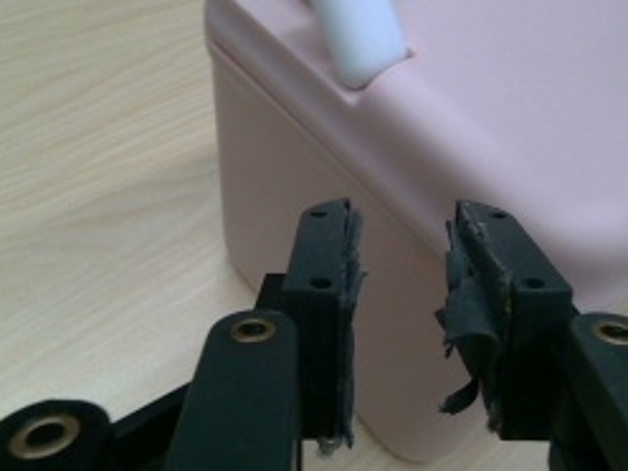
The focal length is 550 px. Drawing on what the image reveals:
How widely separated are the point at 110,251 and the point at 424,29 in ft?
0.635

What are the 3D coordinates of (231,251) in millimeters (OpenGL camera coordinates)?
(-38, -8, -263)

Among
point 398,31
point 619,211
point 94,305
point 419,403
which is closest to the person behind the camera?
point 619,211

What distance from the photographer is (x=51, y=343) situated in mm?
245

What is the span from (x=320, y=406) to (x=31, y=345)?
8.07 inches

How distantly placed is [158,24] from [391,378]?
0.324 metres

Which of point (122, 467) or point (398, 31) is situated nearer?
point (122, 467)

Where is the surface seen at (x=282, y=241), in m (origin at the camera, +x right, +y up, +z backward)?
(-0.012, -0.002, -0.212)

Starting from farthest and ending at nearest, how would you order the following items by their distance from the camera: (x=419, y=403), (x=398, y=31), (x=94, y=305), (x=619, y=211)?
(x=94, y=305)
(x=419, y=403)
(x=398, y=31)
(x=619, y=211)

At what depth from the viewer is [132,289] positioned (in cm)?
26.5

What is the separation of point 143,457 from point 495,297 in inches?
2.02

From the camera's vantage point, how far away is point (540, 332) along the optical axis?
74 mm

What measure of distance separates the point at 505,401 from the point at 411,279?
0.075 m

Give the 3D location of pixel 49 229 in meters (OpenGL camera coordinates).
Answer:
(-0.130, 0.003, -0.282)

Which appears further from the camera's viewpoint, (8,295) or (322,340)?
(8,295)

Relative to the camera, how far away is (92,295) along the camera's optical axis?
0.262 meters

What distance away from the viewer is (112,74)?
1.187ft

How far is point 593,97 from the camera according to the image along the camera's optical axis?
0.138 metres

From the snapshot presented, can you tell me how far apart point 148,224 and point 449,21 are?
0.632ft

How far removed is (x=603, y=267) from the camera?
114 millimetres

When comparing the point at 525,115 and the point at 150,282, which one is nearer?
the point at 525,115

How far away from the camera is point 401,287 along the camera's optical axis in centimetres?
15.9

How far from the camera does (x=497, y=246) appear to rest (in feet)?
0.274
